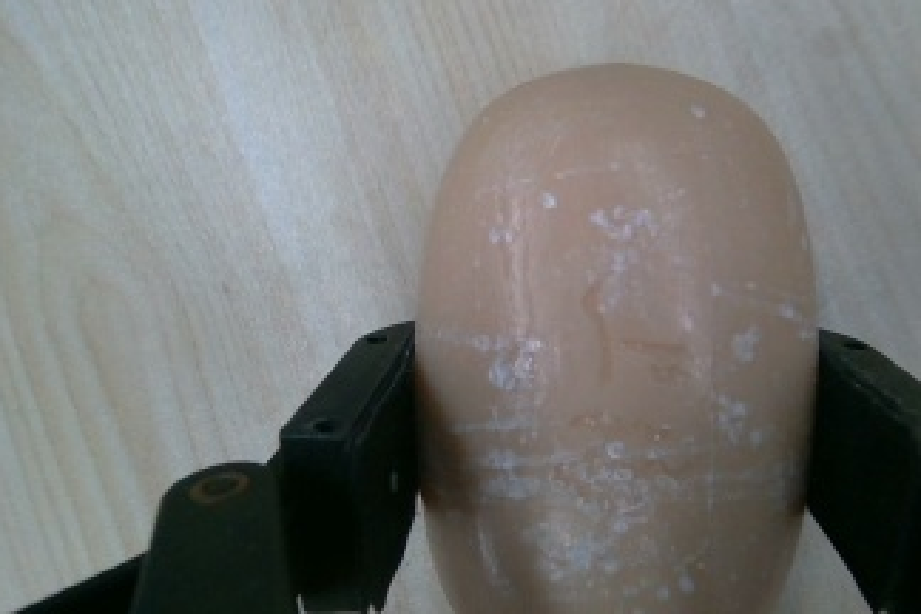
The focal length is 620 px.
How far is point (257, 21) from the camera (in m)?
0.11
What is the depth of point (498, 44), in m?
0.11
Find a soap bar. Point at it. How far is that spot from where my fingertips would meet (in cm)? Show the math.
Where the fingertips would meet: pixel (593, 354), depth ≈ 11.2 cm
Soap bar: pixel (618, 328), depth ≈ 7.0 cm
Forward = object depth − fingertip depth = 7.0 − 11.2 = -4.2 cm
Right of the fingertips ≈ -0.1 cm
Down from the fingertips ≈ -0.5 cm
Straight-line distance = √(forward² + right² + down²) = √((-4.2)² + (-0.1)² + (-0.5)²) = 4.2 cm
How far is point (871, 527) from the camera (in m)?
0.07
